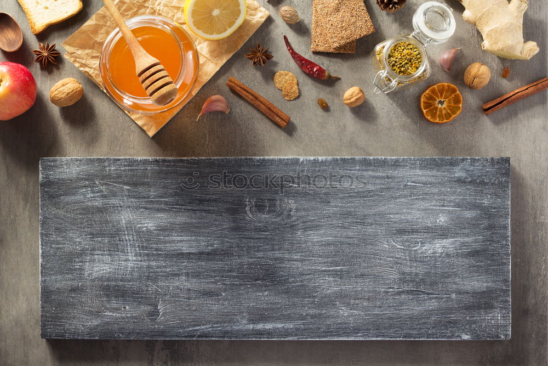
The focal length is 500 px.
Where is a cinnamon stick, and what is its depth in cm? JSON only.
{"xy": [258, 102], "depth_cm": 54.7}
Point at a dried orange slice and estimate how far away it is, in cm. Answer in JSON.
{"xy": [441, 102], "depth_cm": 54.6}
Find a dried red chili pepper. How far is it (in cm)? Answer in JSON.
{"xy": [308, 65], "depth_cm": 54.5}
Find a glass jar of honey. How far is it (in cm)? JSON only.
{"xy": [157, 47], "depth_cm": 50.6}
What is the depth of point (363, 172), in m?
0.53
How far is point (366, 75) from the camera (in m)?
0.55
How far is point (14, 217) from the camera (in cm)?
55.4
